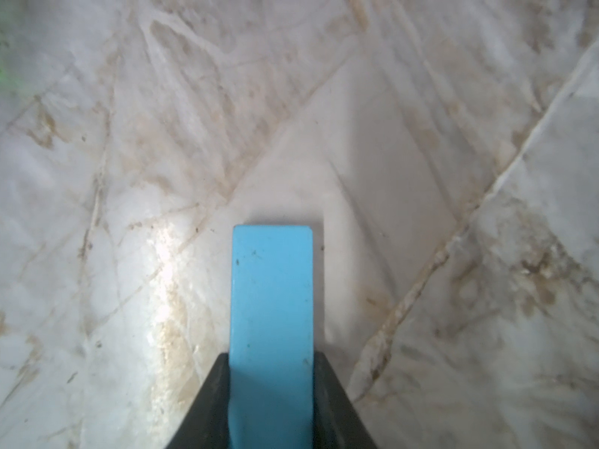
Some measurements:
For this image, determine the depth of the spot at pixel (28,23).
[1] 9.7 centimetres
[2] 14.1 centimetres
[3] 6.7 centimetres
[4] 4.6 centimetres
[1] 9.7 centimetres

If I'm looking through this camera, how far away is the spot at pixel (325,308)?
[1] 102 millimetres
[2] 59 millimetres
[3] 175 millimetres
[1] 102 millimetres

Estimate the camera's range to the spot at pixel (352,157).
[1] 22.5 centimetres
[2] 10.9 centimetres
[2] 10.9 centimetres

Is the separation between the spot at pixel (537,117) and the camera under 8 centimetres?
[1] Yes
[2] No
[2] No

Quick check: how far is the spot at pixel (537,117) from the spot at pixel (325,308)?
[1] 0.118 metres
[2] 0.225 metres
[1] 0.118 metres

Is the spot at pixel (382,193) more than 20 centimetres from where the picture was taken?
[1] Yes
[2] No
[2] No

